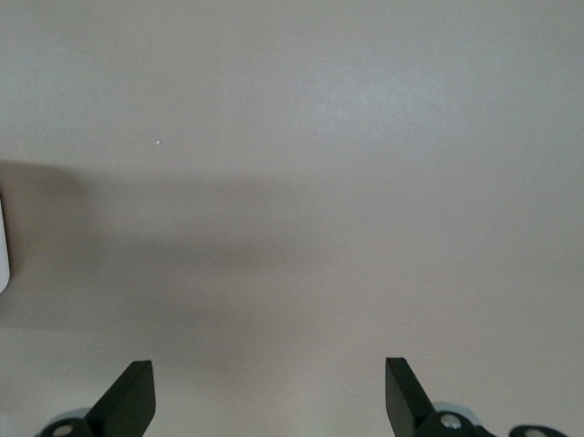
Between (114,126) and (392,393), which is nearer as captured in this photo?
(392,393)

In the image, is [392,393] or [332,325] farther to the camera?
[332,325]

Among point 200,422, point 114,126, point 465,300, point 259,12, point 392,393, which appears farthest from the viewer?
point 200,422

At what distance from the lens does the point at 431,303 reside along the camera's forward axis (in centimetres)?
59.4

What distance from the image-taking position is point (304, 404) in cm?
63.6

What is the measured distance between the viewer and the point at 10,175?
572 mm

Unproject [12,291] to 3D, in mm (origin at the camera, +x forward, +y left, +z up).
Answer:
(609, 435, -114)

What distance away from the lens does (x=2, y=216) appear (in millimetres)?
579

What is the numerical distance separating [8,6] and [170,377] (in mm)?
579

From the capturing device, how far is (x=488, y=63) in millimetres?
523

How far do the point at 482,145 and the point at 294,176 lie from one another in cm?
26.8

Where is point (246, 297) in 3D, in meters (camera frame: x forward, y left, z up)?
(0.601, 0.070, -0.121)

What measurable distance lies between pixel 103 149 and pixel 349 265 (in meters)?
0.394

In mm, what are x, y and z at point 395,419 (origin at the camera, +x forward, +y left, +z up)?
(130, -35, -68)

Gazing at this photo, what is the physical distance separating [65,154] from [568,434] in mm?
902

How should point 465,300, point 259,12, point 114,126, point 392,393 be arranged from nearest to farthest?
point 392,393, point 259,12, point 114,126, point 465,300

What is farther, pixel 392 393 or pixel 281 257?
pixel 281 257

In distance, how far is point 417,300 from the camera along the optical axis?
1.948ft

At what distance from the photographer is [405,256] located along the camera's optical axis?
58.0 centimetres

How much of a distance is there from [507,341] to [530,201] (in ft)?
0.727

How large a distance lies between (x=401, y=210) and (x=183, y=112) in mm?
338

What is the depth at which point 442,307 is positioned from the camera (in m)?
0.595

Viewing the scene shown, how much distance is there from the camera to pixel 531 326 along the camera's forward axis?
597 millimetres
